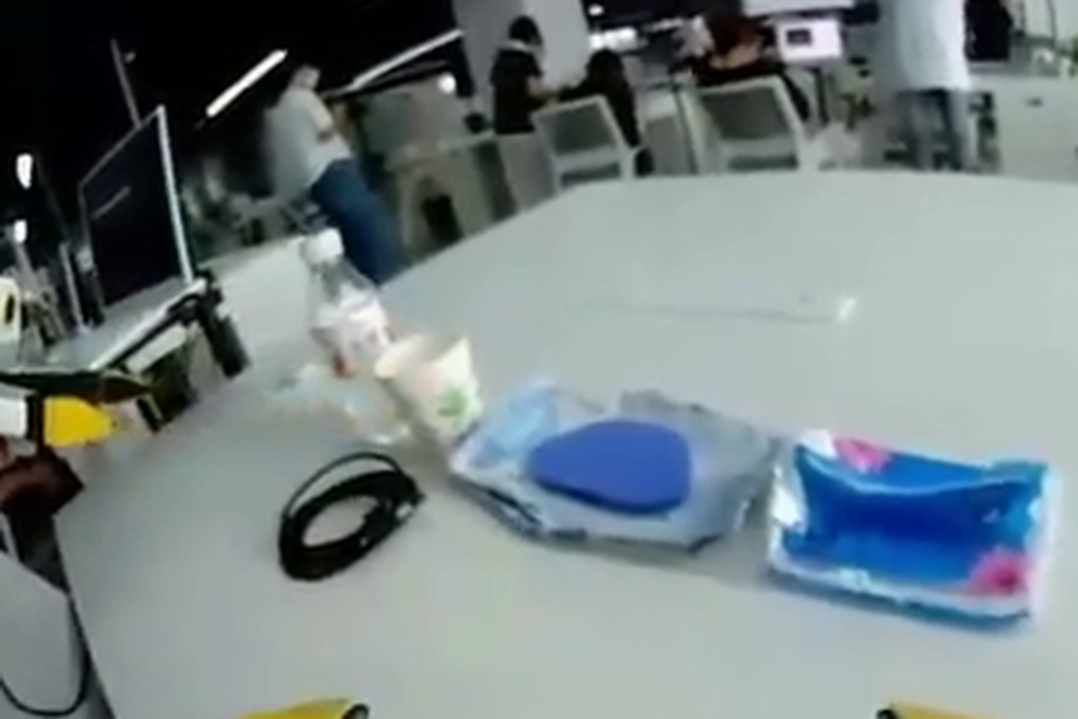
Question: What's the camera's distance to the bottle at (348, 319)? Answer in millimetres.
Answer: About 445 millimetres from the camera.

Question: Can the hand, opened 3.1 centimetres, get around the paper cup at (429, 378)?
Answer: no

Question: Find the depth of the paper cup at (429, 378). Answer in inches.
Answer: Looks like 16.2 inches.

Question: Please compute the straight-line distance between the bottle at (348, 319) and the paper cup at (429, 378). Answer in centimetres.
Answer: Best guess: 9.7 centimetres.

